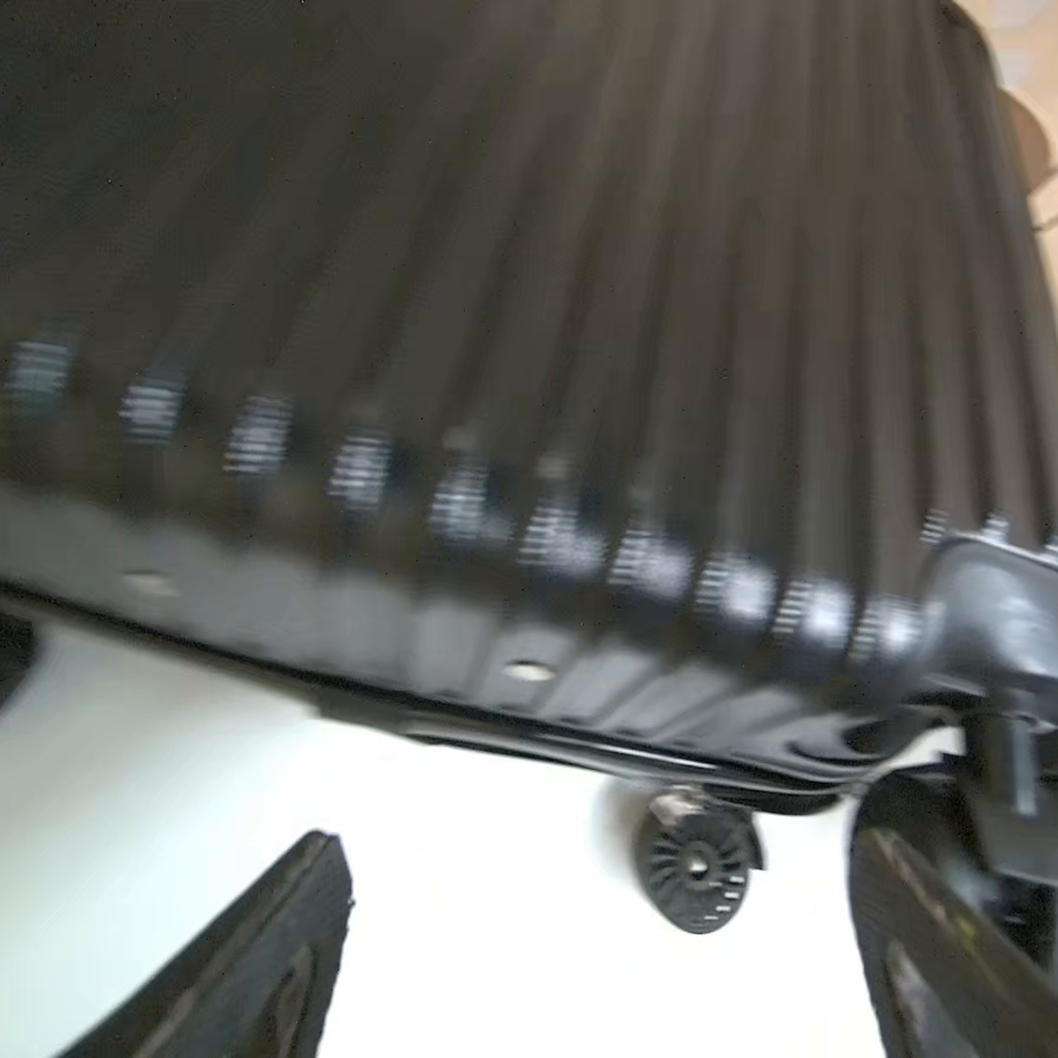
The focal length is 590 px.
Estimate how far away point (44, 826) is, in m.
0.248
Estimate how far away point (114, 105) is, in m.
0.132
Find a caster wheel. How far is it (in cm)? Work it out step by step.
Position in the image: (700, 850)
Edges: (638, 833), (746, 887)
Size in pixels = √((746 − 638)² + (887 − 833)²) = 121 px
Real size ≈ 5.6 cm
Distance = focal length × real size / size in pixels = 590 × 5.6 / 121 = 27.3 cm
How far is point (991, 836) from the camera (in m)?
0.152
